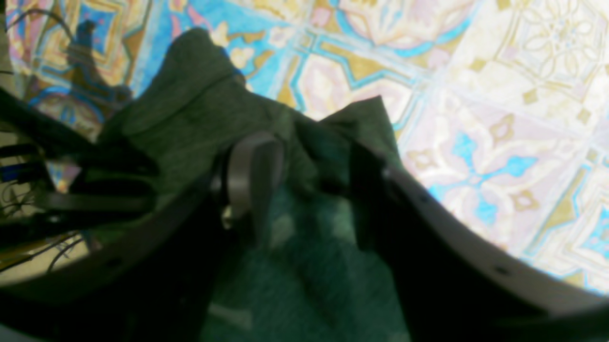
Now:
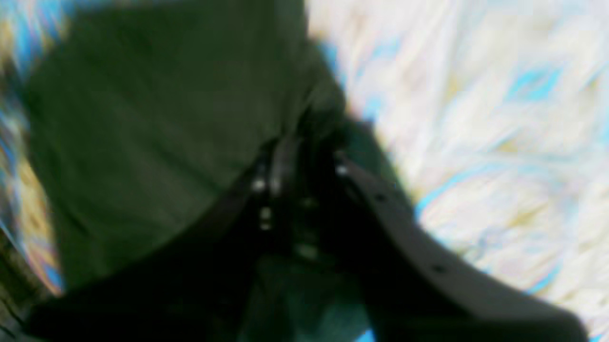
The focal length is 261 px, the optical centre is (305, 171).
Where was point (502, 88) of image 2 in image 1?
[593, 229]
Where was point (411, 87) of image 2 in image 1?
[517, 205]
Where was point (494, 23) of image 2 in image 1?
[605, 174]
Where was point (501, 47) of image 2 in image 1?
[603, 196]
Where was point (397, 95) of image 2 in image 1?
[502, 207]
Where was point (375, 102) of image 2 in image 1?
[481, 208]
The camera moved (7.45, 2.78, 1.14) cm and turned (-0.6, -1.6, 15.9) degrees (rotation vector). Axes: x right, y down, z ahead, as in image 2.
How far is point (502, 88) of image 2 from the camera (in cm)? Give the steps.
In image 1: (593, 229)
Lens distortion: too large to triangulate
Estimated depth ≈ 13.6 cm
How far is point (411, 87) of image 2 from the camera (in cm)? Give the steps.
In image 1: (517, 205)
Lens distortion: small
Corrected for the turn = (517, 205) rotated by (0.6, 1.6, -15.9) degrees = (530, 141)
Shift in x = 530 - 411 = 119 px
Pixels from centre = 530 - 305 = 225 px
Depth = (focal length × move right - pixels from centre × move ahead) / shift = (261 × 7.45 - 225 × 1.14) / 119 = (1944.45 - 256.5) / 119 = 1687.95 / 119 = 14.2 cm
